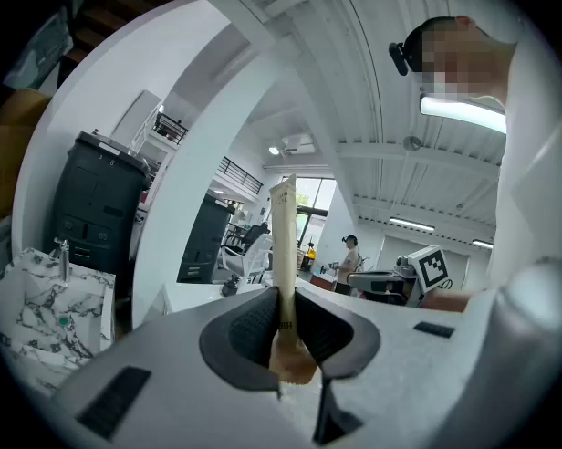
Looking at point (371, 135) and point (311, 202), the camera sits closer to point (371, 135).
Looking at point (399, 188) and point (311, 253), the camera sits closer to point (399, 188).
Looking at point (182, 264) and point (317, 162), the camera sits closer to point (182, 264).
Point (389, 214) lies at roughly 341 cm from the camera.
